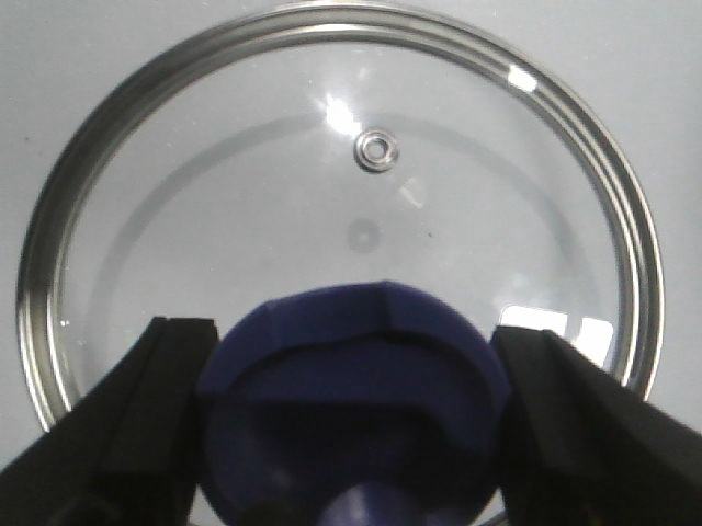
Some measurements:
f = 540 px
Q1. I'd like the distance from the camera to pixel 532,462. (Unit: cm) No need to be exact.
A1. 8 centimetres

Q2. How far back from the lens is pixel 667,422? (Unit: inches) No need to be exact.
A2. 3 inches

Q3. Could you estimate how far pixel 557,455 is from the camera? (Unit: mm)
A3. 80 millimetres

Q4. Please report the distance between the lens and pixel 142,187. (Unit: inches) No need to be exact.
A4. 7 inches

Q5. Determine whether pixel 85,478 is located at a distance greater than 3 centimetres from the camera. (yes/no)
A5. yes

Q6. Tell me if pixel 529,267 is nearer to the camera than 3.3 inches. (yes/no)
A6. no

